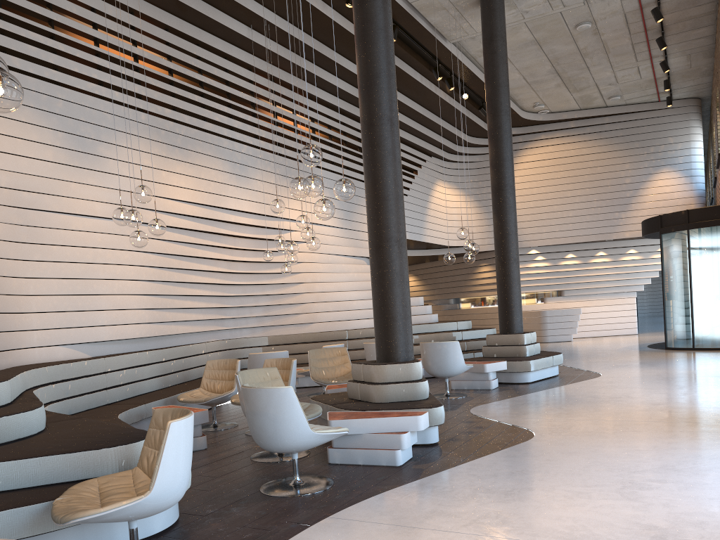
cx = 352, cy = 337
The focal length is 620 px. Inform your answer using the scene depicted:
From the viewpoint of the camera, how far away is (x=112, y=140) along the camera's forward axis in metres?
7.41

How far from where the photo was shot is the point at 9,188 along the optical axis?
6305 mm

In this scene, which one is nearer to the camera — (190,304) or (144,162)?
(144,162)

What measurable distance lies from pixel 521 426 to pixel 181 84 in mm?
6413

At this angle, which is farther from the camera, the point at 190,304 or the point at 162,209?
the point at 190,304

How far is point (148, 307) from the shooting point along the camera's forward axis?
791 cm

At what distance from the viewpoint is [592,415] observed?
6.30 metres

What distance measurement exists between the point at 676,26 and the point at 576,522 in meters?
11.8

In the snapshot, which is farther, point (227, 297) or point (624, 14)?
point (624, 14)

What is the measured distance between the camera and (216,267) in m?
9.40

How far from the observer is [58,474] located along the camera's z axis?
3.43m

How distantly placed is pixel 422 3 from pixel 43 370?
793 cm

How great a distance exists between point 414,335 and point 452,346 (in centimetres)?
332

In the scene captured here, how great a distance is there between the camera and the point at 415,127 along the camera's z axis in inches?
571

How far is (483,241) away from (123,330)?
1234 cm

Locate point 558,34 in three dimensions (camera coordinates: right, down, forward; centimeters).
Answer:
(386, -567, 1162)

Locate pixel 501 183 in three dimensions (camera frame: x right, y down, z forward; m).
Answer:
(2.34, -2.41, 9.73)

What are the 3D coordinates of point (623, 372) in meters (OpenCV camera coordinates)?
(4.20, 0.55, 9.63)

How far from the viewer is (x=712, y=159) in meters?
17.4

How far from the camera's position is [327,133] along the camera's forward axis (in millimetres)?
11924

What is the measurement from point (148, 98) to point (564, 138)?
12.4 metres

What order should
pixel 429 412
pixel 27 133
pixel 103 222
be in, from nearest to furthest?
pixel 429 412 → pixel 27 133 → pixel 103 222

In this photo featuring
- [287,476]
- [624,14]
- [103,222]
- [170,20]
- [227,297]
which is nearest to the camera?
[287,476]
